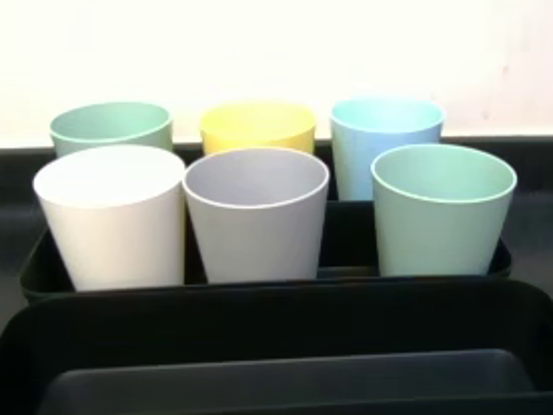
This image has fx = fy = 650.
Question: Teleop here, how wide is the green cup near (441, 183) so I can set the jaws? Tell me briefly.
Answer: Around 6.7 cm, I'd say.

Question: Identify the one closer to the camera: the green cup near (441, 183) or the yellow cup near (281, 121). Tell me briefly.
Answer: Closer: the green cup

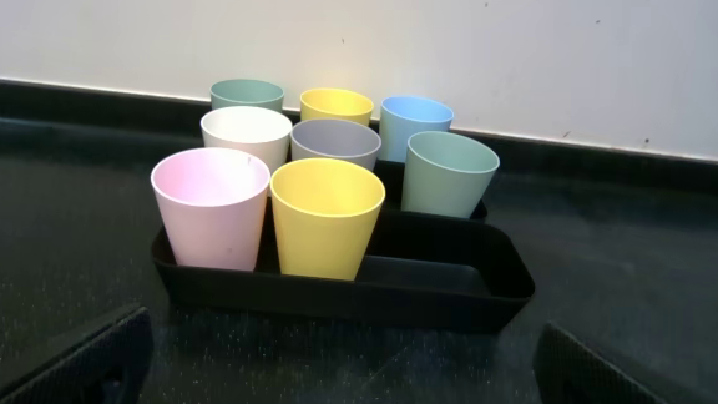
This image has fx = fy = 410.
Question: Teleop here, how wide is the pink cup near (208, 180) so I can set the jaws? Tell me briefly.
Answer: Around 6.4 cm, I'd say.

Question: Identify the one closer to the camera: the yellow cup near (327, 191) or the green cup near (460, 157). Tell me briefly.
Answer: Closer: the yellow cup

